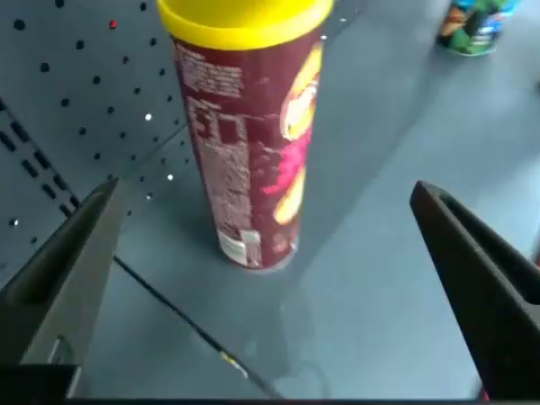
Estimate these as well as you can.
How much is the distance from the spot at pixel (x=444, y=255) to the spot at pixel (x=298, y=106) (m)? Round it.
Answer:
0.10 metres
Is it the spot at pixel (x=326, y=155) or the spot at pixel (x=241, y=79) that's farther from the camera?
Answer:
the spot at pixel (x=326, y=155)
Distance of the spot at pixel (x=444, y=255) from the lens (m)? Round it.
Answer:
0.11 metres
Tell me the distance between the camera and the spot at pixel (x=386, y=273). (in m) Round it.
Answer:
0.30 metres
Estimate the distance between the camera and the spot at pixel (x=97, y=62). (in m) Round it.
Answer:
0.23 metres
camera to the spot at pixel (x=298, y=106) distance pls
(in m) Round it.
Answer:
0.18 metres
